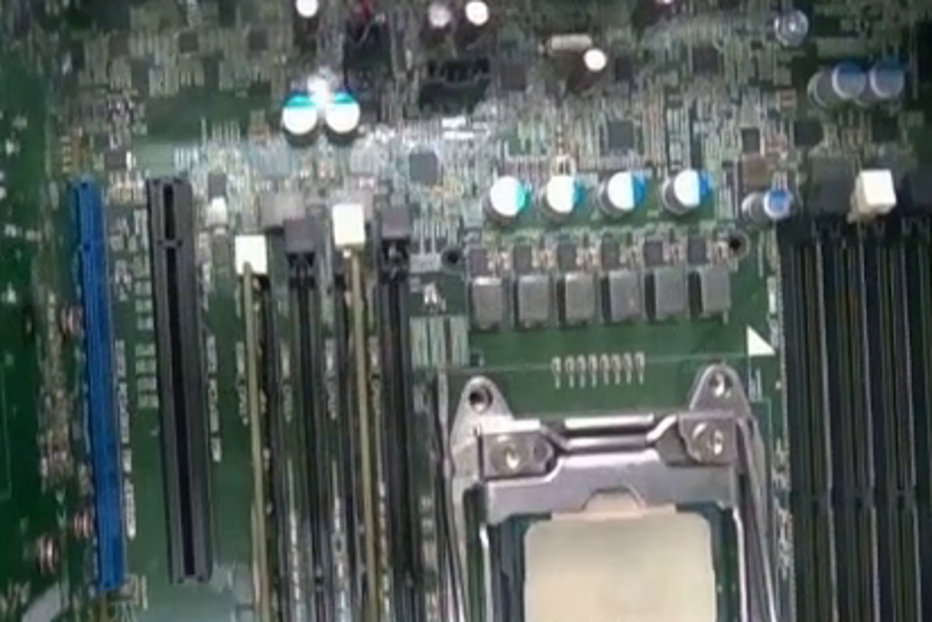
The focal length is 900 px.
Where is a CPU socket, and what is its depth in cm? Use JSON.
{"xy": [616, 611], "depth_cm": 20.1}
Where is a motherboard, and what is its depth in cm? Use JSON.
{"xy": [505, 315], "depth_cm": 20.6}
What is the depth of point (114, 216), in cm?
20.4
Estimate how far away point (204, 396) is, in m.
0.20
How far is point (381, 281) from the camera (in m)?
0.20
